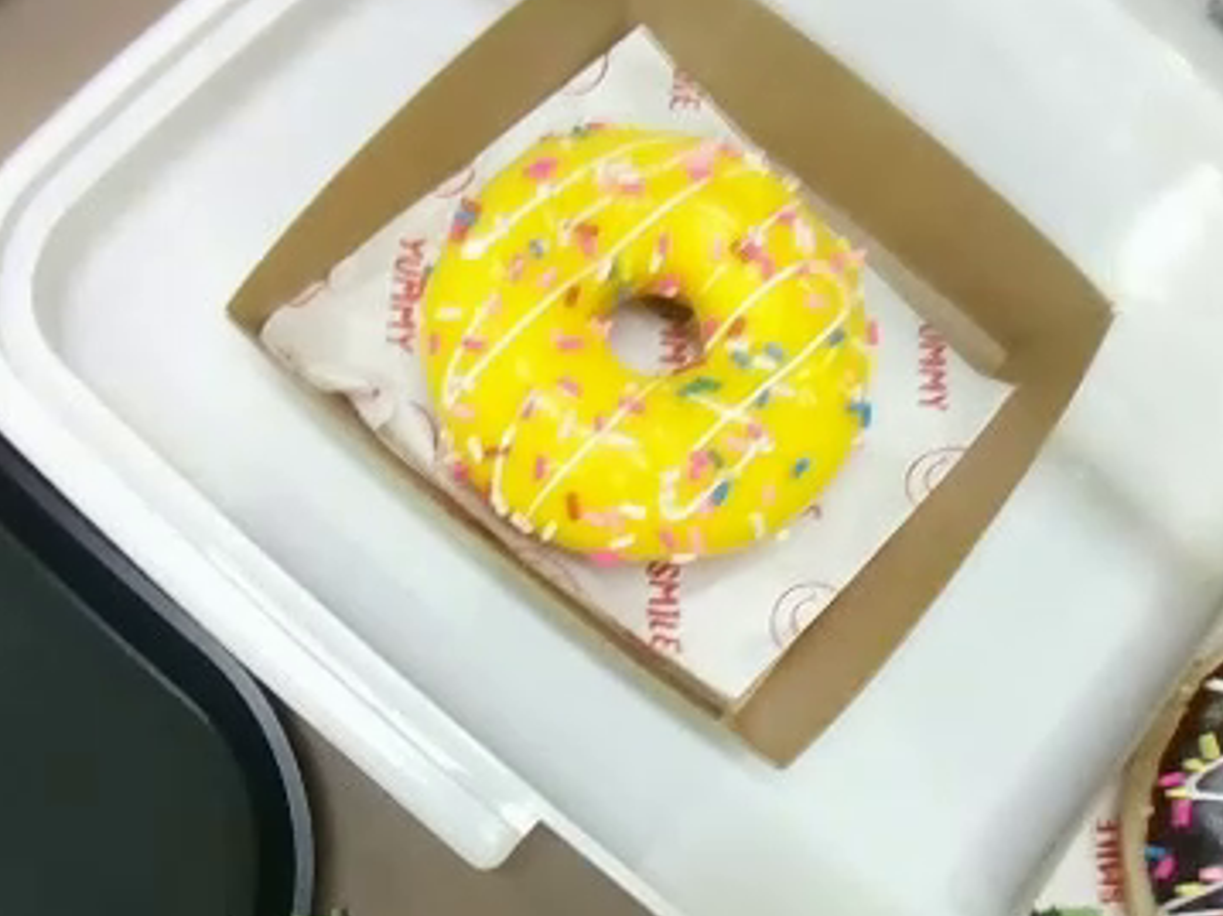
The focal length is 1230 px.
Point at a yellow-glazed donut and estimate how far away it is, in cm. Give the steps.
Pixel: (613, 463)
Edges: (425, 343), (866, 343)
Size in pixels = 866 - 425 = 441 px
Actual size ≈ 8.7 cm
Depth = focal length · actual size / size in pixels = 1230 · 8.7 / 441 = 24.3 cm
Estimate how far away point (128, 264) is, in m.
0.249
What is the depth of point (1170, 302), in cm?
29.5
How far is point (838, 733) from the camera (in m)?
0.261
